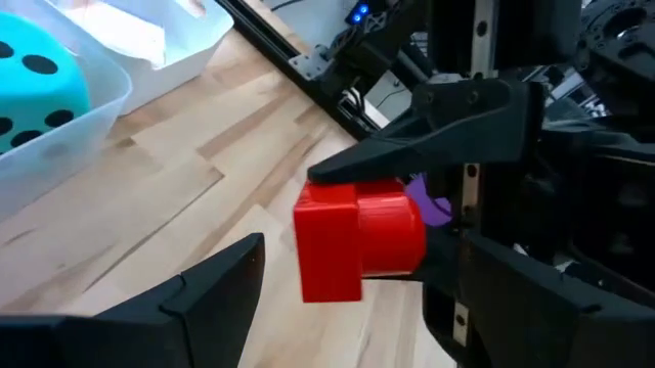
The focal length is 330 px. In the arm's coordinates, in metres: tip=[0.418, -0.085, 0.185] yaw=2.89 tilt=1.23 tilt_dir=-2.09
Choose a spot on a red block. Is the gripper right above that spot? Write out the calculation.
Red block: at (352, 240)
Spot straight below the gripper: below the picture
Offset right in the picture ≈ -0.009 m
Offset up in the picture ≈ -0.005 m, ignoring height (the point only appears above the landing spot because of the viewpoint)
Picture right, in the arm's axes = (cos(yaw), sin(yaw)) = (cos(2.89), sin(2.89)) = (-0.969, 0.249)
Picture up, in the arm's axes = (-sin(yaw), cos(yaw)) = (-0.249, -0.969)
Move = offset right × picture right + offset up × picture up = -0.009 × (-0.969, 0.249) + (-0.005) × (-0.249, -0.969) = (0.010, 0.003) m
Goal = tip + move = (0.418, -0.085) + (0.010, 0.003) = (0.428, -0.082) m
Distance to move = √(0.010² + 0.003²) = 0.010 m
Lined up (within 0.02 m)? 0.010 < 0.02, so yes
